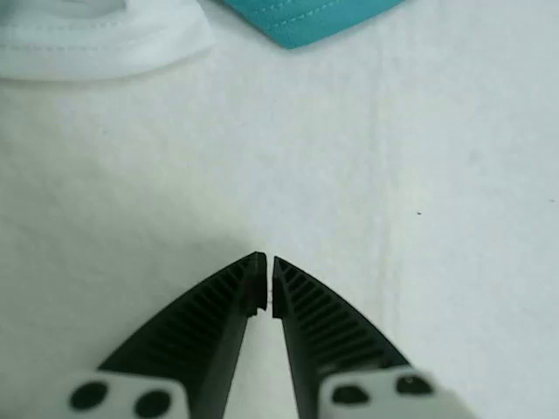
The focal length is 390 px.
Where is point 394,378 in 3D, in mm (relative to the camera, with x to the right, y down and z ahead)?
(20, 33, 77)

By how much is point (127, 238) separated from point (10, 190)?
0.039 metres

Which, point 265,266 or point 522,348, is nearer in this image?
point 265,266

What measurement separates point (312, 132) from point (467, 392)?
0.113 meters

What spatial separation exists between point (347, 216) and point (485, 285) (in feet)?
0.198

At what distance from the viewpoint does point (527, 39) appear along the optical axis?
0.518ft

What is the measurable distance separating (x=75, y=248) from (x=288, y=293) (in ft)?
0.238

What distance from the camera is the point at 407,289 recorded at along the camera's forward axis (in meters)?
0.145

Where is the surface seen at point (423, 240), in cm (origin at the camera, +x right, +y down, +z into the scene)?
(5.0, 1.1, 14.7)

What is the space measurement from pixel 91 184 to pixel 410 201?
0.112 metres

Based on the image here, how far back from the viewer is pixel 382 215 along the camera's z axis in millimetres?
145

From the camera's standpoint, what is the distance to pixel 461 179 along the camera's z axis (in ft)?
0.495

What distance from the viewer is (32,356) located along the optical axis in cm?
12.5

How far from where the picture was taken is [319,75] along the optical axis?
5.63 inches

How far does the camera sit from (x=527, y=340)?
15.3cm

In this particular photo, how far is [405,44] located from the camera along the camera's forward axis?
0.149 meters

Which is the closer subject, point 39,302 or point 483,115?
point 39,302

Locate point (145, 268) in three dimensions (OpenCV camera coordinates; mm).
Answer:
(-48, 19, 131)

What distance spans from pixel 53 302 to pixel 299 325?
0.273 ft

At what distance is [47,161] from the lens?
0.417 feet
